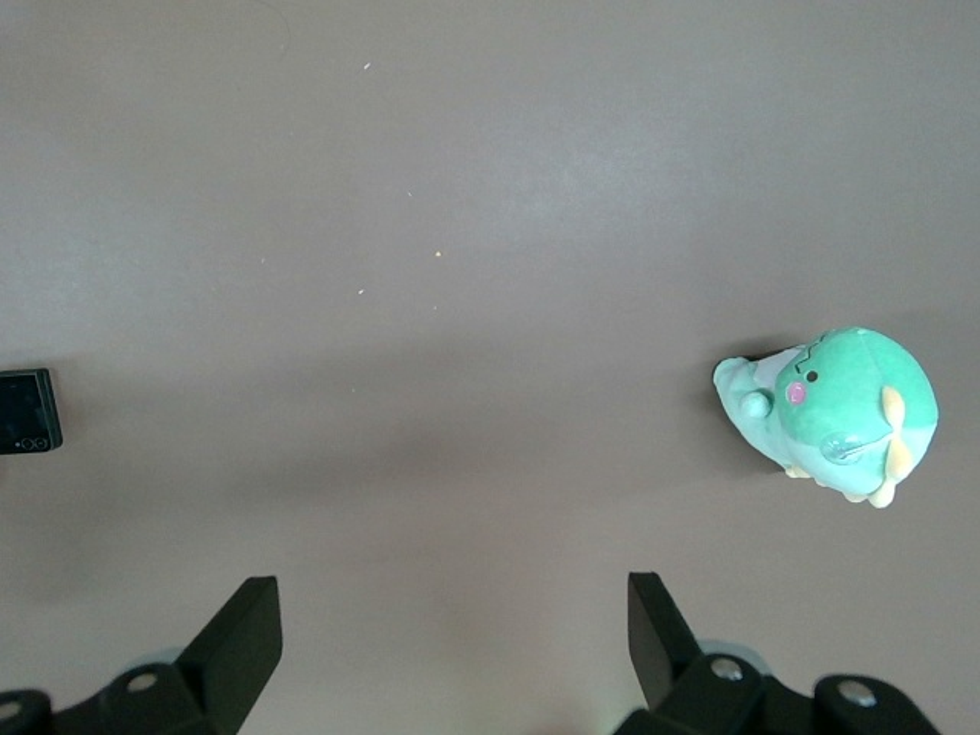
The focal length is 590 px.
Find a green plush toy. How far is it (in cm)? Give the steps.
Pixel: (836, 412)
Edges: (769, 355), (918, 463)
Size in the image = sqrt((918 - 769)^2 + (463 - 355)^2) = 184 px
Actual size: about 13.5 cm
Depth = focal length * actual size / size in the image = 590 * 13.5 / 184 = 43.3 cm
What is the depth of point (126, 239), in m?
0.56
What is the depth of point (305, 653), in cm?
65.2
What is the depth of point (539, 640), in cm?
64.5
